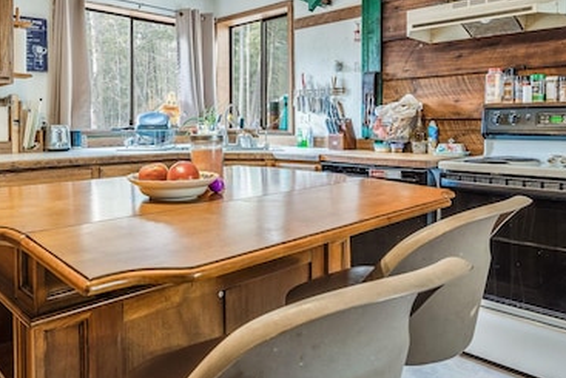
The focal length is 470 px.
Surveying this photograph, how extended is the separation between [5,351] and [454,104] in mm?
2908

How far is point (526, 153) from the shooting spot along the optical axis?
9.48 feet

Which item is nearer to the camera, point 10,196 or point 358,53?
point 10,196

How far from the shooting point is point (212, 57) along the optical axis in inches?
181

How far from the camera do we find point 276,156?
137 inches

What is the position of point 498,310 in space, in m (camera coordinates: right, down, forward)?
(1.00, 0.56, 2.54)

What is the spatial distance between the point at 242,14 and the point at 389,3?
59.2 inches

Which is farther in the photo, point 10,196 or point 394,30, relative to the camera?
point 394,30

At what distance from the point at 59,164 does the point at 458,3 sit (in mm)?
2494

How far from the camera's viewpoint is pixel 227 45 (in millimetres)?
4690

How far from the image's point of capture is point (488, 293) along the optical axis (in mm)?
2568

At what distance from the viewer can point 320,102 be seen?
3.92 meters

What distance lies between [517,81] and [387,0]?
109 centimetres

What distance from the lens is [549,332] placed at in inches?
94.1

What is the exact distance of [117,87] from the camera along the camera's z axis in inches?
156

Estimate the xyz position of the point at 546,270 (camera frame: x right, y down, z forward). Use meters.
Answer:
(1.15, 0.35, 2.40)

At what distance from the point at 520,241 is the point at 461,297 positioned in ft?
4.38

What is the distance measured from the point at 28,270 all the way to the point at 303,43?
11.3ft

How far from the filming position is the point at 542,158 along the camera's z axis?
9.24ft

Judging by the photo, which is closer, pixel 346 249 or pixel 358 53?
pixel 346 249

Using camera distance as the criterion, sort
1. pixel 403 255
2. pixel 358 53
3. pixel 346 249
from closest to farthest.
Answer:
pixel 403 255
pixel 346 249
pixel 358 53

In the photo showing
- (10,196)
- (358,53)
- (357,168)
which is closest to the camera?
(10,196)

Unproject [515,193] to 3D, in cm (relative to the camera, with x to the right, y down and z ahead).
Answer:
(105, 1, 241)
